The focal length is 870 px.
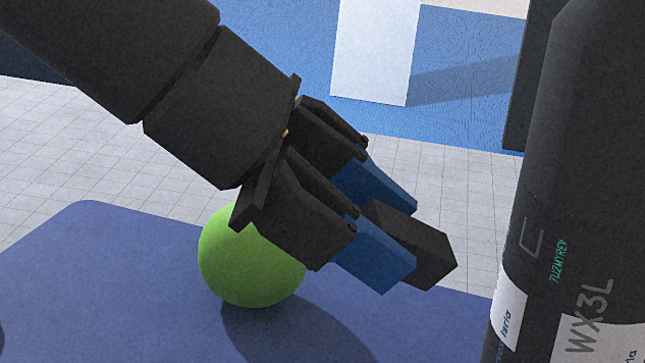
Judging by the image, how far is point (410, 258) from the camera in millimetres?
401

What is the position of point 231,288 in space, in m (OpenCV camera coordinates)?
(-0.056, 0.066, 0.549)

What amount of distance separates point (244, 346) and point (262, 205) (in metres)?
0.21

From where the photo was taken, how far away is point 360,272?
40.2 centimetres

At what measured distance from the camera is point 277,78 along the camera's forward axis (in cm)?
40.1

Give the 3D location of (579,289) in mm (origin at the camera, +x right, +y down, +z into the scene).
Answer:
(120, 50, 404)

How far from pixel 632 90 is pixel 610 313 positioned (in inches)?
4.30

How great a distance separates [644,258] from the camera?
0.39 metres

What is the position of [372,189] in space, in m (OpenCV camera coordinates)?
(0.025, 0.004, 0.436)

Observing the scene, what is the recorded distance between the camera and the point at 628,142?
37.0cm

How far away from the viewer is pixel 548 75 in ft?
1.30

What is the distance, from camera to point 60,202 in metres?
0.69

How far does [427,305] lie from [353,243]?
22.8 cm

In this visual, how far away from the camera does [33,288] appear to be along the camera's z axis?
57.6 centimetres

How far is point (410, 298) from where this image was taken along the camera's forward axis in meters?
0.61
